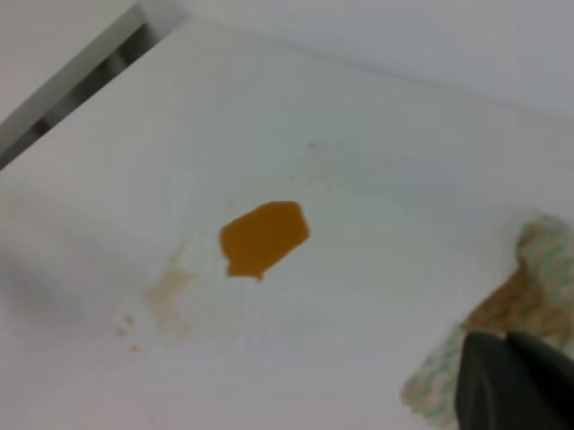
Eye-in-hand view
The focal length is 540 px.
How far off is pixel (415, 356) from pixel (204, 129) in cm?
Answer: 33.0 cm
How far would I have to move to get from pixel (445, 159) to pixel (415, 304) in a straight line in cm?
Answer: 15.6 cm
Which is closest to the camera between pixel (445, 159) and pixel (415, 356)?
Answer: pixel (415, 356)
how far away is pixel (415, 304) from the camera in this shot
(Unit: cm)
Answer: 41.0 cm
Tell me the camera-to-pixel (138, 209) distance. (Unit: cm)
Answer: 53.4 cm
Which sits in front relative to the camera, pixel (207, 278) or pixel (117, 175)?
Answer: pixel (207, 278)
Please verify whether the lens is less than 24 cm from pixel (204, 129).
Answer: no
